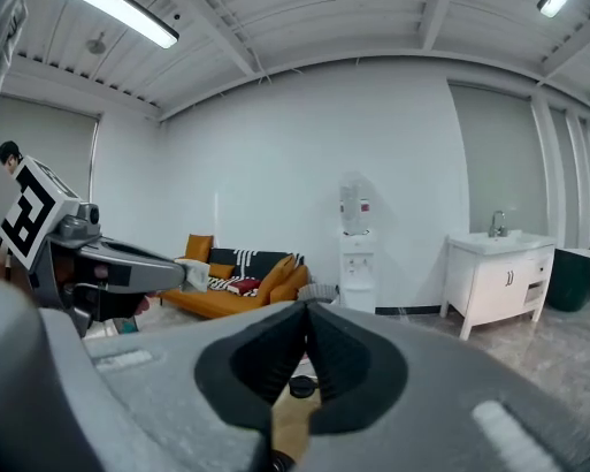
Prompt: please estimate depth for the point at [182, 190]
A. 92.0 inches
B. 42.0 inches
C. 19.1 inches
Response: A.

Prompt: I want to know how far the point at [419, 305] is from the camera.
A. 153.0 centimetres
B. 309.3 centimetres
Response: A.

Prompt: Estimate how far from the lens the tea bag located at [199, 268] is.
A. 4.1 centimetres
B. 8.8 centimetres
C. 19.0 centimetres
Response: C.

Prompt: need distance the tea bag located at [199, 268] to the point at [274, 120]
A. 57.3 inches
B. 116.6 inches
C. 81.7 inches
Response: C.

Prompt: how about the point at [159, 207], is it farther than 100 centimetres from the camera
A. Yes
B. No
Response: A.

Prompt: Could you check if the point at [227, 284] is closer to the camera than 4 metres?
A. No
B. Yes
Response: B.

